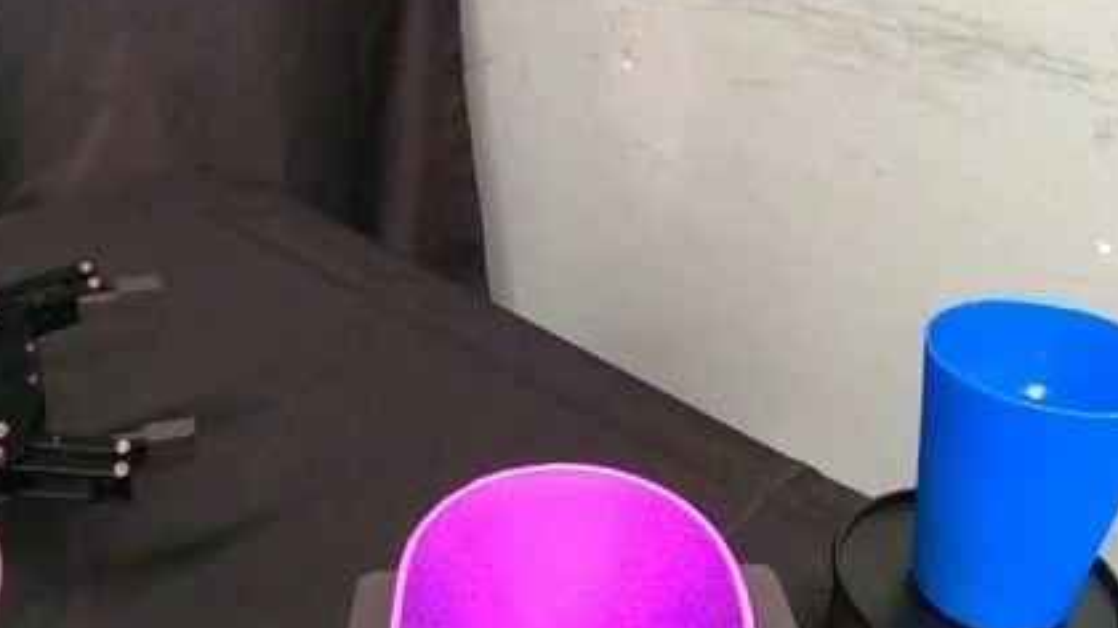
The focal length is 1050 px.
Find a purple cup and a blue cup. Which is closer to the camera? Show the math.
Purple cup: at (573, 613), depth ≈ 17.0 cm
Blue cup: at (1044, 451), depth ≈ 26.1 cm
Compare the depths: 17.0 < 26.1
Closer to the camera: purple cup
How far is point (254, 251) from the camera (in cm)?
74.6
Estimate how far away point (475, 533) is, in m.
0.16
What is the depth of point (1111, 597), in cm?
31.0
